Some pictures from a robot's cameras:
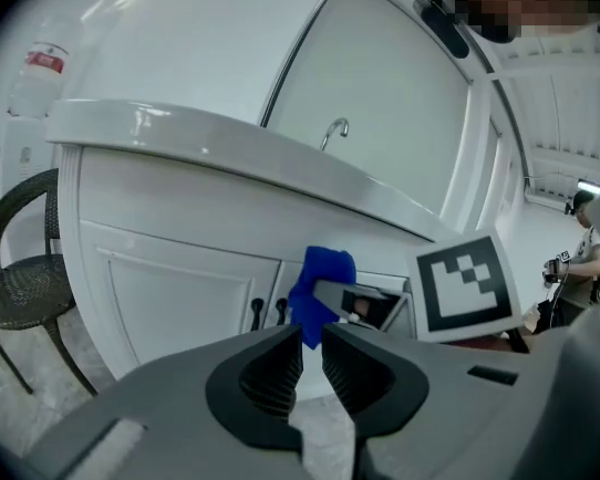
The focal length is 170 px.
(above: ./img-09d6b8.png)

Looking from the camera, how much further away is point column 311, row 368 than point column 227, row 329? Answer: 4.1 inches.
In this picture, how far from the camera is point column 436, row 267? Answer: 3.4 inches.
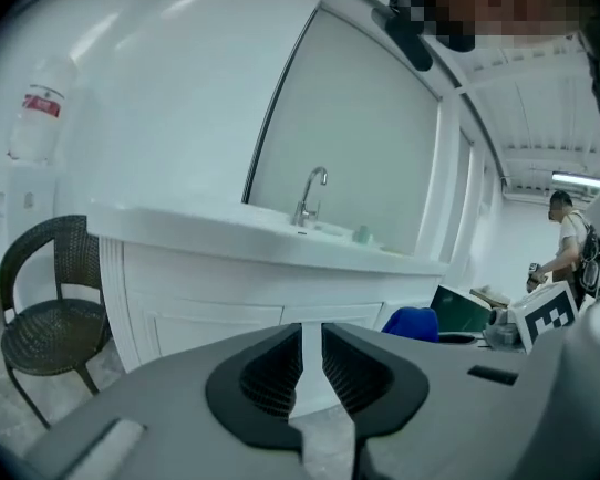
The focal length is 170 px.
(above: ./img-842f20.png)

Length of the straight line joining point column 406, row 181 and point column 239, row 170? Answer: 51.2 inches.
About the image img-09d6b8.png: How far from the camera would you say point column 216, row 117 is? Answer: 5.0 inches.
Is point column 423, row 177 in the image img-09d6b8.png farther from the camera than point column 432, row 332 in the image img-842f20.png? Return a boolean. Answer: True
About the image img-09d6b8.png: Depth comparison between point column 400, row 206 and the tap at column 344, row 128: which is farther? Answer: The tap at column 344, row 128.
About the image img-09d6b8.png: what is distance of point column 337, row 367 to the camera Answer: 3.3 inches.
